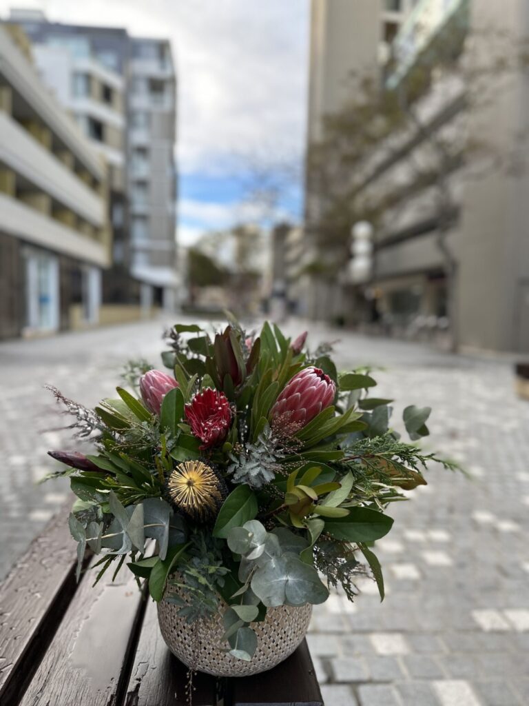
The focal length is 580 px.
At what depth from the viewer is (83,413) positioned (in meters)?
1.01

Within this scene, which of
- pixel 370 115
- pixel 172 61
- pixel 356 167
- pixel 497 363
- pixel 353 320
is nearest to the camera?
pixel 497 363

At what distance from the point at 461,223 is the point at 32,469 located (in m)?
20.7

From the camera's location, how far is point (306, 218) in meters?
30.4

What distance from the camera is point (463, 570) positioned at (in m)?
3.20

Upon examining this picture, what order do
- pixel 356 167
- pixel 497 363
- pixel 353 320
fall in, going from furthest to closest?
pixel 353 320, pixel 356 167, pixel 497 363

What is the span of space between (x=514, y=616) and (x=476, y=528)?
1.16 m

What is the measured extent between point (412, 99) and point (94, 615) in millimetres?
19250

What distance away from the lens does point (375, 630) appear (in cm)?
258

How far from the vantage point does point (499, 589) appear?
9.77 feet

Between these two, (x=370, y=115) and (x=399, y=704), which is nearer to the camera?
(x=399, y=704)

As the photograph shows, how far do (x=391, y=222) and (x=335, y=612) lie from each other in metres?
27.4

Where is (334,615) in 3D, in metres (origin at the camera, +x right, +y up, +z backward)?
(0.33, -1.23, -2.72)

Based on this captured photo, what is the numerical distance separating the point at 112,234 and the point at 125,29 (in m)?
17.8

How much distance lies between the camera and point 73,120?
27.3m

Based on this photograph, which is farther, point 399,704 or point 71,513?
point 399,704

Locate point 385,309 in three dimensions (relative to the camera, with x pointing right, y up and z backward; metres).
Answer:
(9.00, 3.20, -43.22)

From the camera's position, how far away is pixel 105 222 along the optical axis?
36438 millimetres

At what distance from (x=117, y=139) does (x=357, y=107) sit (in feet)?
104

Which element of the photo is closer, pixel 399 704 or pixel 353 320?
pixel 399 704

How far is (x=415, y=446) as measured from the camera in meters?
1.13

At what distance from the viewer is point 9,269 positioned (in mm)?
18953

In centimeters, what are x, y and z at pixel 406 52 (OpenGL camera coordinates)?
(452, 952, -1844)
